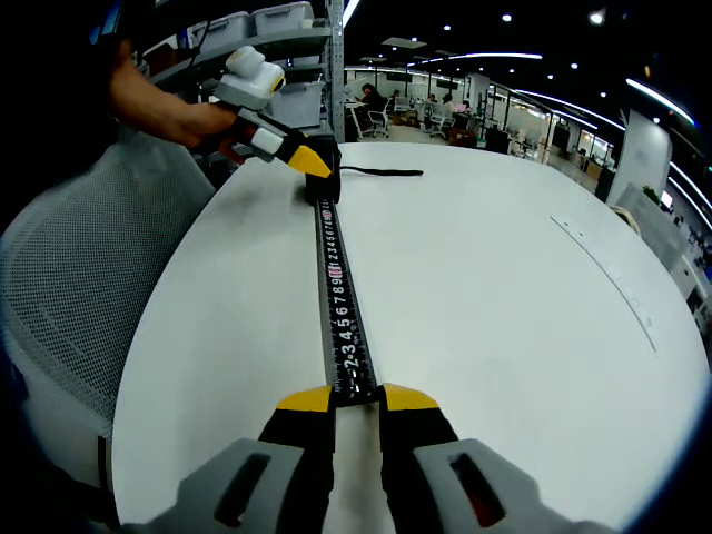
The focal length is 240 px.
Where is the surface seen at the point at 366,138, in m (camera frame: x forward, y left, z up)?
(3.948, -0.119, 2.595)

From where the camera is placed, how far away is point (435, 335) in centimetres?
15.3

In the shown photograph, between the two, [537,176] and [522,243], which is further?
[537,176]

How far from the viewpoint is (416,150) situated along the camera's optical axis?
20.96 inches

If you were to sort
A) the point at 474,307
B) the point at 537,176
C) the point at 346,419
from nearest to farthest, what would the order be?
1. the point at 346,419
2. the point at 474,307
3. the point at 537,176

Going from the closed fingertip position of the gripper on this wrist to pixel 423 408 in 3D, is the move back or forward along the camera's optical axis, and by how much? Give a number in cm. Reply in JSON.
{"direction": "back", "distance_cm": 4.7}

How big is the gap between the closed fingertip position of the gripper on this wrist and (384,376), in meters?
0.013

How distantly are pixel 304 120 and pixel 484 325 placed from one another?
4.202ft

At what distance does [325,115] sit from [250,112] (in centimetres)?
136.1

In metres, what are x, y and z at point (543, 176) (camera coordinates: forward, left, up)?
(0.516, -0.567, 0.305)

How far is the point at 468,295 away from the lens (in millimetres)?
179

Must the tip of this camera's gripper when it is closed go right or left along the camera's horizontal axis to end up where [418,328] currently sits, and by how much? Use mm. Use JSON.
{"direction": "right", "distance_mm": 37}

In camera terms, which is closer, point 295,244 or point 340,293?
point 340,293

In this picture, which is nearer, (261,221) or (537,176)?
(261,221)

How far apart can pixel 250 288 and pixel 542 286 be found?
0.276 meters

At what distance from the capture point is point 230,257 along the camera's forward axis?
21.8 centimetres

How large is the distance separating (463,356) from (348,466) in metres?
0.100

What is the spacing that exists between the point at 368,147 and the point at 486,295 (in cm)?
50.6

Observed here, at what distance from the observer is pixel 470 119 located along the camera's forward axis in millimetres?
3815

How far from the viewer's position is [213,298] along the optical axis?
0.581 feet

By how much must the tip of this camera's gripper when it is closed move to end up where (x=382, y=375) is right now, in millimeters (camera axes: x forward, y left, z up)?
(8, -9, 1)

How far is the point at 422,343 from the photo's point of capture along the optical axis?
0.149 metres

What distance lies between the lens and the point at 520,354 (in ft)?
0.446

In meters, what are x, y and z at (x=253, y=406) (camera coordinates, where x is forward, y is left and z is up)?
(0.115, 0.064, -0.079)

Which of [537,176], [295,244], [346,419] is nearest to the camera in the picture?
[346,419]

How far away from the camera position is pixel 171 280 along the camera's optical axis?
192mm

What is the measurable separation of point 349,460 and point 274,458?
0.219ft
